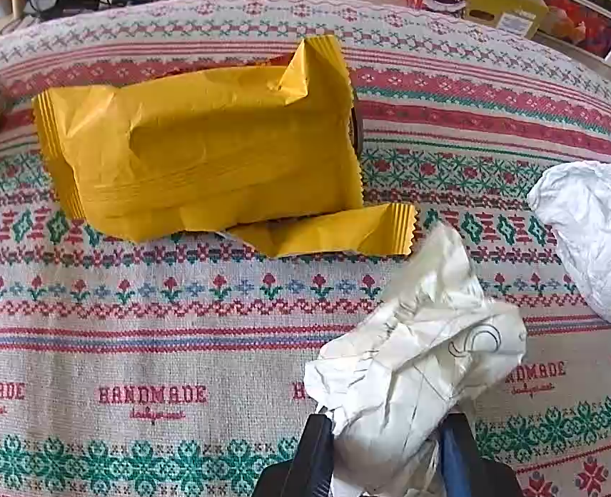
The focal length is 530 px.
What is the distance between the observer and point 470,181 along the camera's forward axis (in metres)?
0.214

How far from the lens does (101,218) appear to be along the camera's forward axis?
174 millimetres

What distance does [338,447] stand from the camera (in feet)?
0.331

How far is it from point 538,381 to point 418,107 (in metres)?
0.150

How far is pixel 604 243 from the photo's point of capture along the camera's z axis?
16.7 centimetres

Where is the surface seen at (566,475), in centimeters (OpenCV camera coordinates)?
(10.3, 8.9, 14.7)

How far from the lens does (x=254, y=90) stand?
150mm

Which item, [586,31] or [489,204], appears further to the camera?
[586,31]

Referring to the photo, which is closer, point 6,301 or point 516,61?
point 6,301

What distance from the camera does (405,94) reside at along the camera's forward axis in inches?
9.32

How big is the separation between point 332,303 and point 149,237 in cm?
7.8

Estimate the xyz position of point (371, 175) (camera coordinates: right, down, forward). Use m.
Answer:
(0.029, -0.034, 0.210)

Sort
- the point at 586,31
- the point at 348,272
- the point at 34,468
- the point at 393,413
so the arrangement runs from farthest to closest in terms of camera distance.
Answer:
the point at 586,31 > the point at 348,272 > the point at 34,468 > the point at 393,413

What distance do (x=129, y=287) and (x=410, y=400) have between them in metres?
0.126

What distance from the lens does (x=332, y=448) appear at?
0.328 feet

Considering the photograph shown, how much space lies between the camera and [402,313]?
0.114m

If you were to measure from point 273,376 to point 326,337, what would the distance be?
2.6cm

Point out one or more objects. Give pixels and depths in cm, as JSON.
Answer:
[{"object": "white tissue wad", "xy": [610, 255], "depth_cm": 16.7}, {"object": "patterned tablecloth", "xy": [46, 335], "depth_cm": 16.3}, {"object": "large yellow package", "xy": [202, 141], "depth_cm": 15.2}, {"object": "crumpled cream paper", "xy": [416, 363], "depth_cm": 10.1}, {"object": "small yellow wrapper", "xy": [332, 235], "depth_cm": 18.6}]
